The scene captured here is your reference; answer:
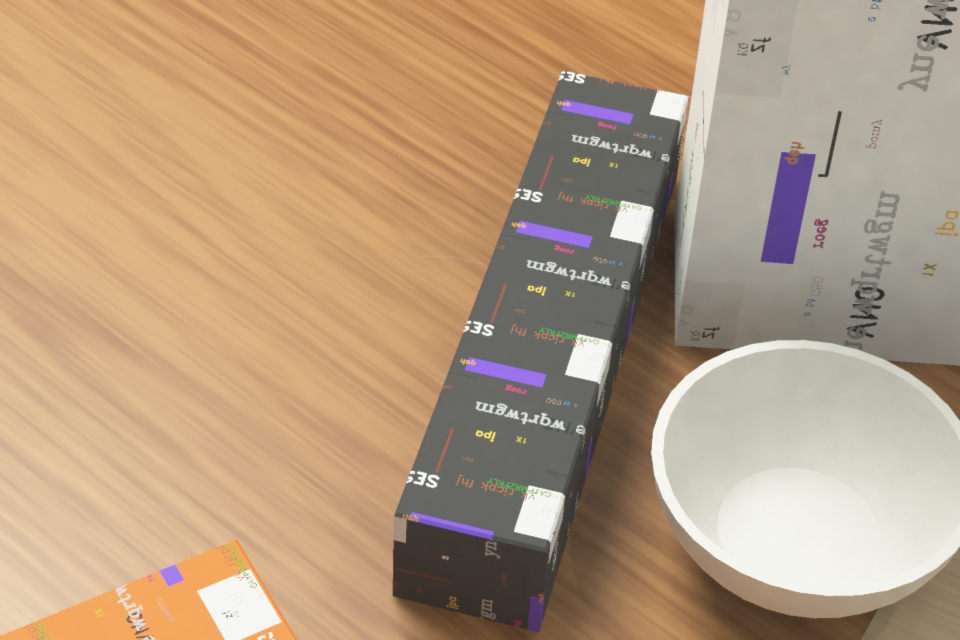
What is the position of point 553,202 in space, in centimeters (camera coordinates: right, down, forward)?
(2.1, -3.4, 62.5)

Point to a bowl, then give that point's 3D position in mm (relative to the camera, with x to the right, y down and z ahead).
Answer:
[810,477], at (92, 44, 599)

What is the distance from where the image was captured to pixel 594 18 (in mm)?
742

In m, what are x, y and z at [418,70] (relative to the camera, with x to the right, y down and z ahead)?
(-0.021, -0.084, 0.719)

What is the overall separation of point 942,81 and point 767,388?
9.9 cm

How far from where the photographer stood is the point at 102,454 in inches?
23.65

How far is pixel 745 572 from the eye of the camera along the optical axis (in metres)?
0.538

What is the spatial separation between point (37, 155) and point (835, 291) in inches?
10.08

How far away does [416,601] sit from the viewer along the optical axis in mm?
569

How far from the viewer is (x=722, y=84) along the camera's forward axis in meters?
0.563

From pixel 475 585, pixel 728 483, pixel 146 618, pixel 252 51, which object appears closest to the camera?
pixel 146 618

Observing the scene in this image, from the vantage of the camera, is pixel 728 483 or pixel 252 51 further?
pixel 252 51

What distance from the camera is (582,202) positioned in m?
0.626

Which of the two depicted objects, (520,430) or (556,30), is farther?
(556,30)

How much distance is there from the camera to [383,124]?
700 mm

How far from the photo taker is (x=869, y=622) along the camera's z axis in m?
0.572

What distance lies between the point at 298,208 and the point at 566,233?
0.324 ft

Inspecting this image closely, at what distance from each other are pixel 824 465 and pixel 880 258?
6.1cm
